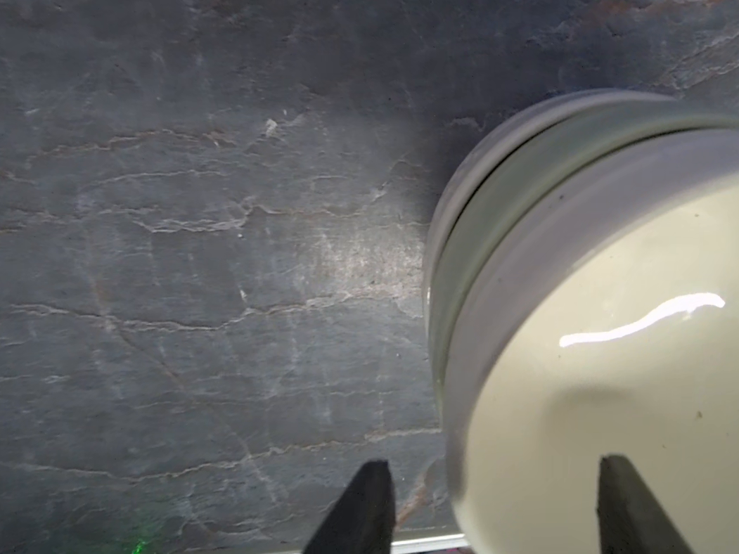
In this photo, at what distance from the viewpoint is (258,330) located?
0.711ft

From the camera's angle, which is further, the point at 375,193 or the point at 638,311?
the point at 375,193

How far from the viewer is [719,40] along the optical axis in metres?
0.16

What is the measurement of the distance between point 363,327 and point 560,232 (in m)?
0.14

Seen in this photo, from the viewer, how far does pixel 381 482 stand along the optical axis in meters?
0.09

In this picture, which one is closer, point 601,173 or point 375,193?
point 601,173

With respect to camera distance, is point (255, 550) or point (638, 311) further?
point (255, 550)

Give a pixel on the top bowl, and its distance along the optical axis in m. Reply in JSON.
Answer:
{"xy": [716, 329], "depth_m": 0.129}

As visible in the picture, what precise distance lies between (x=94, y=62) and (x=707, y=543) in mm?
231

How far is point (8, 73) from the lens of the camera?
0.581ft

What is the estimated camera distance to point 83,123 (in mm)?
183

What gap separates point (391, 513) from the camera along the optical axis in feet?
0.34

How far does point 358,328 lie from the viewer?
0.22 meters

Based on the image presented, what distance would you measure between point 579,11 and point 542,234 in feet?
0.40

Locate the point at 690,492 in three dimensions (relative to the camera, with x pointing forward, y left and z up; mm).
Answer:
(129, -94, -60)

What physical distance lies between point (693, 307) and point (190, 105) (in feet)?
0.59

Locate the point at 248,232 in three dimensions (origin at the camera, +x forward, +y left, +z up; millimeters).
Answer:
(198, 43, 17)

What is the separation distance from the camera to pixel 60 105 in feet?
0.59
